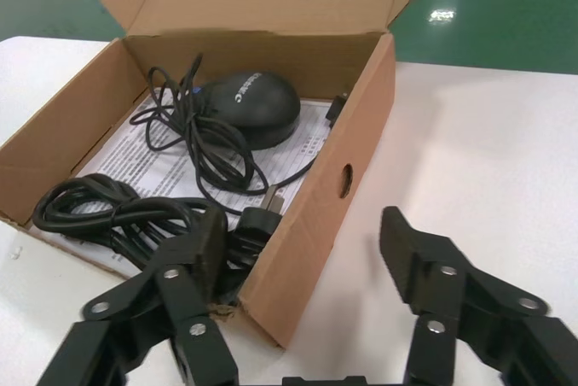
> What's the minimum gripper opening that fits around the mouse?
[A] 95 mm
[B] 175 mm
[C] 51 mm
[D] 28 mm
C
